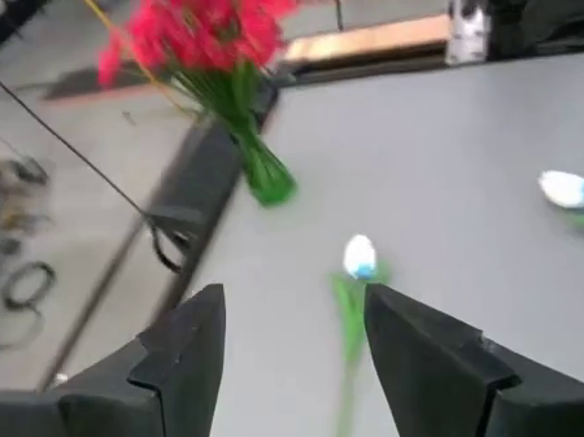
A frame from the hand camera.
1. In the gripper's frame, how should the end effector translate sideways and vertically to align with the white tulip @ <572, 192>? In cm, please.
Right by 30.3 centimetres, down by 4.4 centimetres.
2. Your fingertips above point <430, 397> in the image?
Yes.
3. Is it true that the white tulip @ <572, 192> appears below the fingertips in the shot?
No.
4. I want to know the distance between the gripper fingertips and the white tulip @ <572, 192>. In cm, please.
43.7 centimetres.
